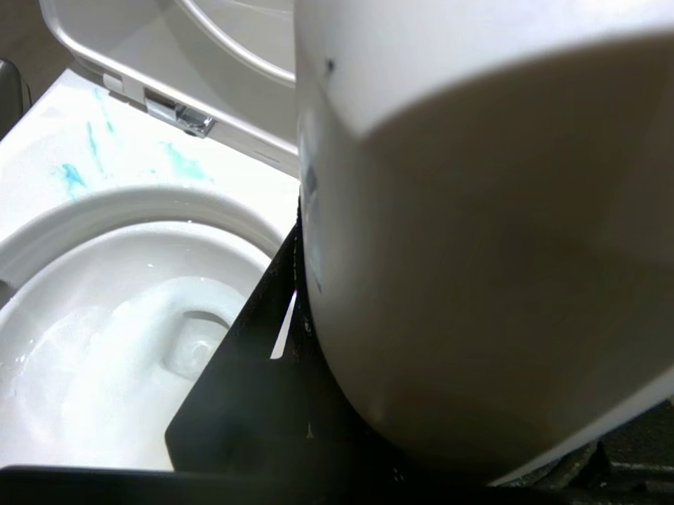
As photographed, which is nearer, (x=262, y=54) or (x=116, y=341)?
(x=262, y=54)

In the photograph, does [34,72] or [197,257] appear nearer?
[197,257]

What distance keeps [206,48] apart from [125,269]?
25.0 cm

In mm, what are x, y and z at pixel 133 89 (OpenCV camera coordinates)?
(-182, -147, 420)

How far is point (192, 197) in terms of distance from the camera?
0.43 meters

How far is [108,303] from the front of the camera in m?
0.49

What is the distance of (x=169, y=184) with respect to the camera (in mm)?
419

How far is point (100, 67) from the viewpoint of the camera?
1.416ft

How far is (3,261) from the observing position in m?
0.39

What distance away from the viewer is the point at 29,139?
410mm

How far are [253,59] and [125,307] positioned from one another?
0.31 metres

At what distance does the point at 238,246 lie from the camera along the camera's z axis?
476 millimetres

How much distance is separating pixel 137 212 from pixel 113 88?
114 mm

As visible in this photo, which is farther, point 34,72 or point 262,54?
point 34,72

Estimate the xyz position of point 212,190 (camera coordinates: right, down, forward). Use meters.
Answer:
(-0.113, -0.057, 0.423)

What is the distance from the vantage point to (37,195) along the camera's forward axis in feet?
1.29

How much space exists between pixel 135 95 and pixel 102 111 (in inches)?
1.40
